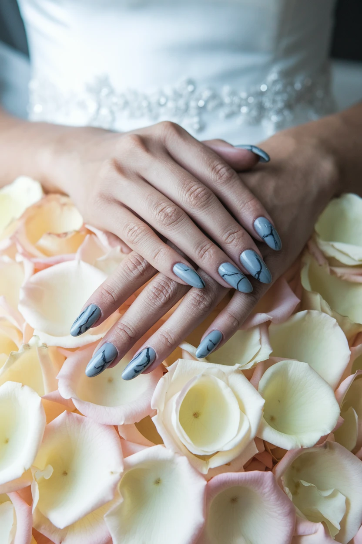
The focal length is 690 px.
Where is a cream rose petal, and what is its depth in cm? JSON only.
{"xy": [75, 468], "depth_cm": 31.5}
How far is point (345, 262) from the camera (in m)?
0.379
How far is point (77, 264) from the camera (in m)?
0.359
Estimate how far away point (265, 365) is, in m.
0.337
